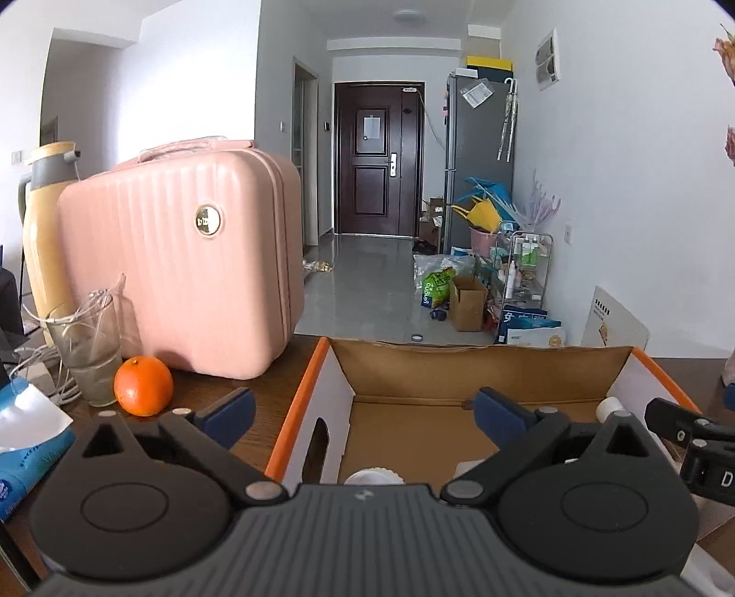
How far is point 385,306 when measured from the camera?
252.1 centimetres

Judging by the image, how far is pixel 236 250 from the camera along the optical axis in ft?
0.922

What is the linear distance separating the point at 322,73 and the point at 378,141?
119.0cm

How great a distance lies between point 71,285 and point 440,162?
14.591 feet

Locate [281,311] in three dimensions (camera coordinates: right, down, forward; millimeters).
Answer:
(-87, 5, 347)

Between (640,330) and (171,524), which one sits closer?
(171,524)

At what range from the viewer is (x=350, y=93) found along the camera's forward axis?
3947 mm

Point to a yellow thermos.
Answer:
[46,229]

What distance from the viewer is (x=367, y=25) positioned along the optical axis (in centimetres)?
298.1

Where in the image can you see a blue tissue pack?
[28, 441]

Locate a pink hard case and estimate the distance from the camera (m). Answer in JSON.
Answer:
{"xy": [184, 266], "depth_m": 0.291}

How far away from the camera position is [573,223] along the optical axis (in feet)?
4.713

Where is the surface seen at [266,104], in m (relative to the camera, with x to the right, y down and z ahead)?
(-0.800, -1.624, 2.346)

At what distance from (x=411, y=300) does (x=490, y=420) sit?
8.275ft

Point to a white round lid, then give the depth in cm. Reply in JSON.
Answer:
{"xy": [375, 476], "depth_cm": 18.8}

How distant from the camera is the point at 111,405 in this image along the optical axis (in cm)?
29.1

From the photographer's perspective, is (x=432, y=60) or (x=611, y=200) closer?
(x=611, y=200)

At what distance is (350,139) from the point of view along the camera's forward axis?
4.207 metres

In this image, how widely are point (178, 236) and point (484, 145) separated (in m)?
2.772

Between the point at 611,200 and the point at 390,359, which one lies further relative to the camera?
the point at 611,200

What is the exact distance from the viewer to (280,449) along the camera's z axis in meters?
0.181
